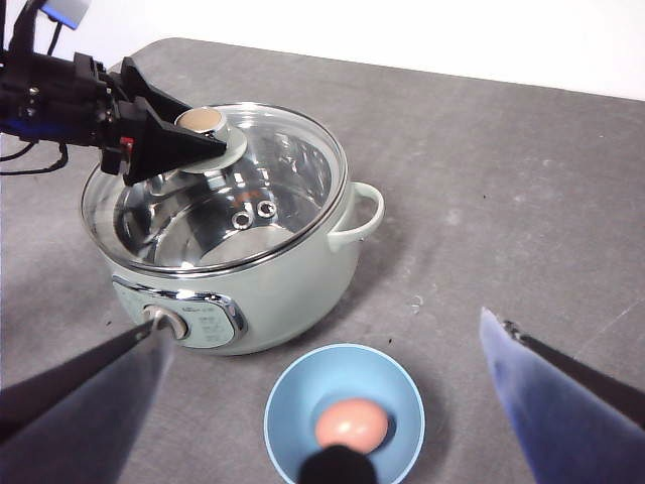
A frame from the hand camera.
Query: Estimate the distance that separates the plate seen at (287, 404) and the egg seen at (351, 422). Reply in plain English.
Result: Close to 5.3cm.
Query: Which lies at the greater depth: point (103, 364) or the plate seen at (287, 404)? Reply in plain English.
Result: Farther: the plate seen at (287, 404)
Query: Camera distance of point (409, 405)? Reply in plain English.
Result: Roughly 35.6cm.
